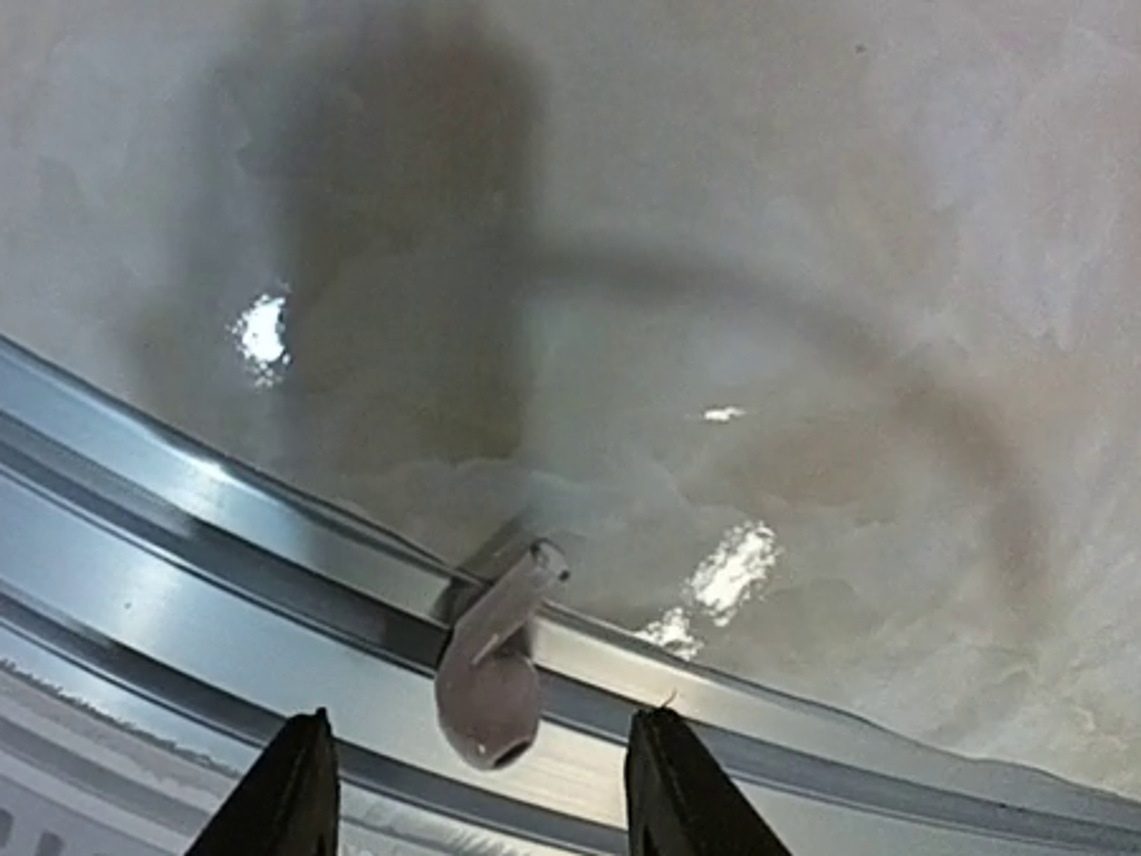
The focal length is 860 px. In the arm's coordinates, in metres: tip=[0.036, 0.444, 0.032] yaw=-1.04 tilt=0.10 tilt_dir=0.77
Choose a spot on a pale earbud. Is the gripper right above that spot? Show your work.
Pale earbud: at (485, 685)
Where the gripper would land: (481, 679)
Gap right in the image ≈ 0.000 m
Gap up in the image ≈ -0.001 m
Image right, in the arm's axes = (cos(yaw), sin(yaw)) = (cos(-1.04), sin(-1.04)) = (0.506, -0.862)
Image up, in the arm's axes = (-sin(yaw), cos(yaw)) = (0.862, 0.506)
Move = gap right * image right + gap up * image up = 0.000 * (0.506, -0.862) + (-0.001) * (0.862, 0.506) = (-0.001, -0.001) m
New position = tip + move = (0.036, 0.444) + (-0.001, -0.001) = (0.035, 0.443) m
Distance to move = sqrt((-0.001)^2 + (-0.001)^2) = 0.001 m
Lined up (within 0.02 m)? 0.001 < 0.02, so yes
